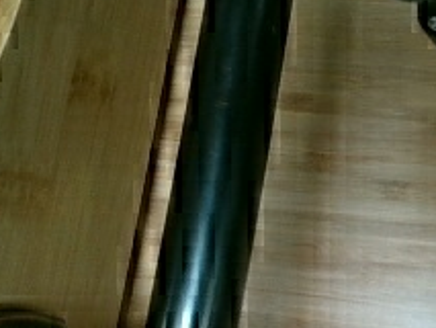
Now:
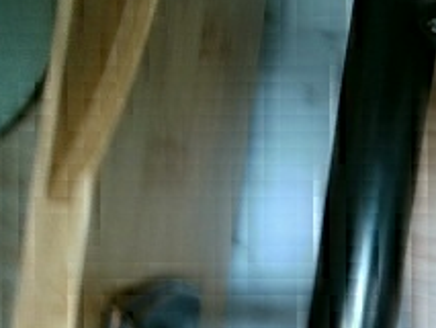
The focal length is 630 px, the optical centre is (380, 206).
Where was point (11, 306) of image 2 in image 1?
out of view
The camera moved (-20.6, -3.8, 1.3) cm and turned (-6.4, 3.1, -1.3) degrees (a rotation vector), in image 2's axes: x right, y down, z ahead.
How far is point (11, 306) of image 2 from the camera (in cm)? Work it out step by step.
Match in image 1: out of view, so can't triangulate
Depth by eye ≈ 22.7 cm
